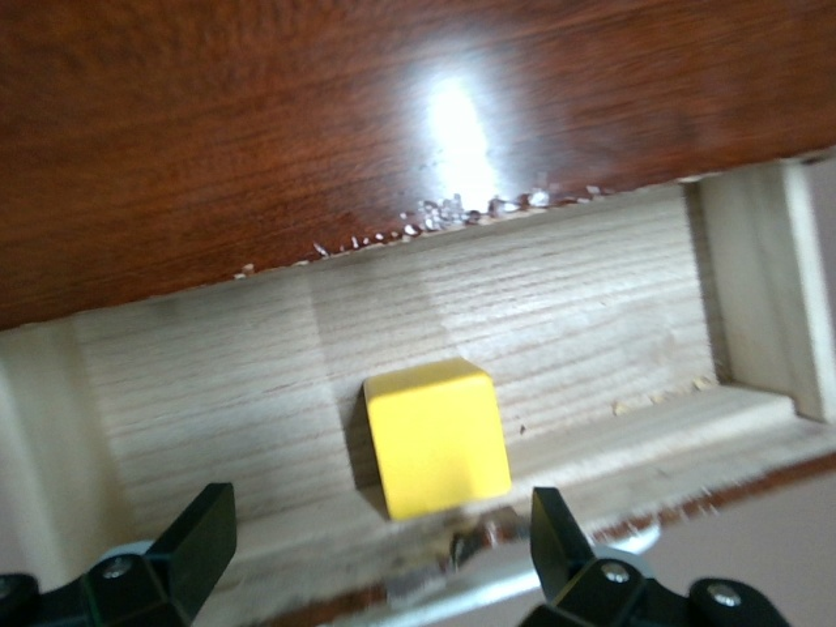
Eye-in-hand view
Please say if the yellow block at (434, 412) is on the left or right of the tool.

right

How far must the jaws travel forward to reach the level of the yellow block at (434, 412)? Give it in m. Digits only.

0.03

